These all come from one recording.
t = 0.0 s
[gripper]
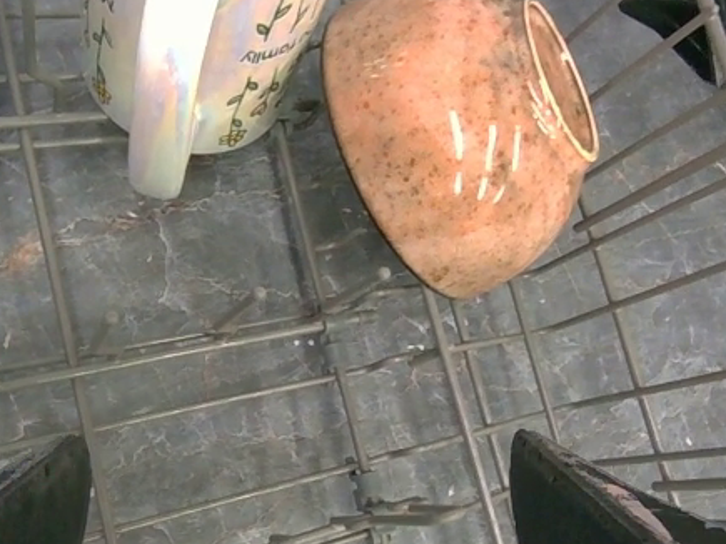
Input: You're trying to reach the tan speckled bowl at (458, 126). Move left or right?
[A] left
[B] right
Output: B
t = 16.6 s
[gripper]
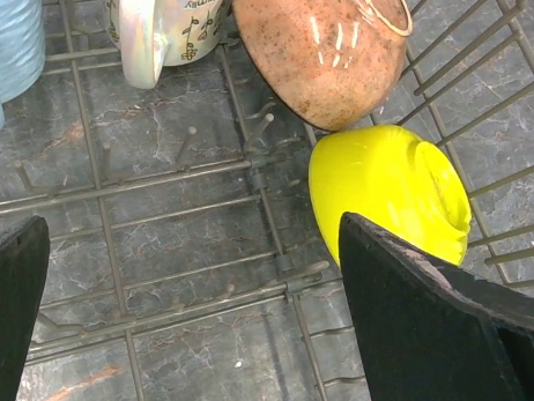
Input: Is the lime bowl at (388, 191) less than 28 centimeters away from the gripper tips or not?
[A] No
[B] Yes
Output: B
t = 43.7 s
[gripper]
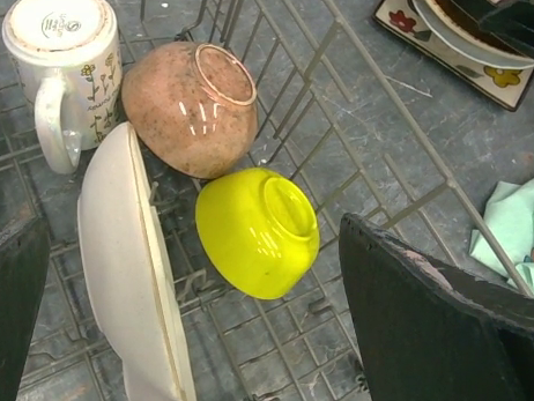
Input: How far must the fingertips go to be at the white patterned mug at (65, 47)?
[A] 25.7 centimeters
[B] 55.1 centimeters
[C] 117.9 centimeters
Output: A
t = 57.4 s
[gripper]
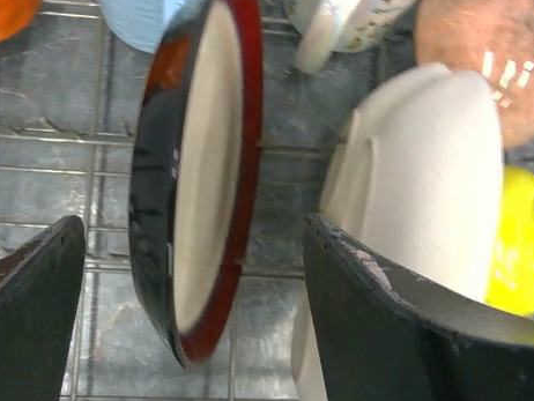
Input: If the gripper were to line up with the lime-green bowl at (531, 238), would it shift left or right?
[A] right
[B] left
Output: A
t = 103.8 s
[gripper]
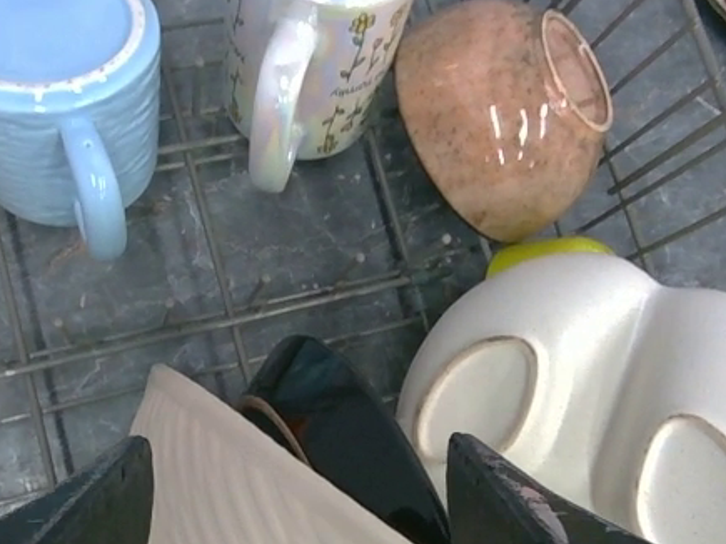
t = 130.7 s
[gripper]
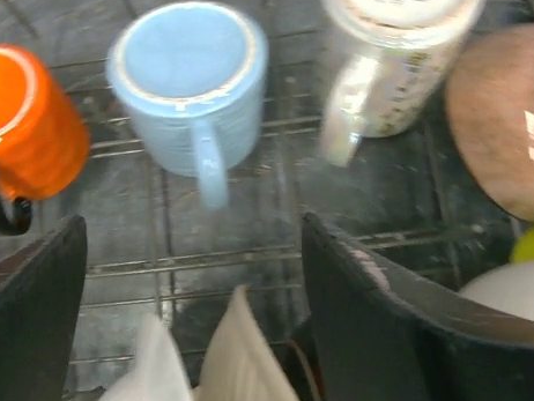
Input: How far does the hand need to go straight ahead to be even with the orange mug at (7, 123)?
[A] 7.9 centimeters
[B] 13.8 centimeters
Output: B
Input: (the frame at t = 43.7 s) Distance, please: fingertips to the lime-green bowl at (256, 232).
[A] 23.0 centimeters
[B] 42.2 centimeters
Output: A
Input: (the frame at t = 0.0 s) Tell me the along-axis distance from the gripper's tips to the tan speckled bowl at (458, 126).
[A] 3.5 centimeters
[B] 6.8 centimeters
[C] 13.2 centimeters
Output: C
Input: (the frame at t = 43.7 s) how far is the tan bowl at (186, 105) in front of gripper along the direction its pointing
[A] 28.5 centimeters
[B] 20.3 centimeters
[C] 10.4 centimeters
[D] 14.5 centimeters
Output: B
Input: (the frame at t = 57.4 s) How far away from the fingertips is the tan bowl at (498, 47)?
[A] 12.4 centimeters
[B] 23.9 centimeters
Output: B
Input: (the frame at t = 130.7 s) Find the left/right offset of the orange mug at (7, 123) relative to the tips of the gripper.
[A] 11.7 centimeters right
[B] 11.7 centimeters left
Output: B
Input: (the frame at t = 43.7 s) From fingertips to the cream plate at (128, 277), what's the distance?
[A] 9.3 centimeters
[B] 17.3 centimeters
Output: A
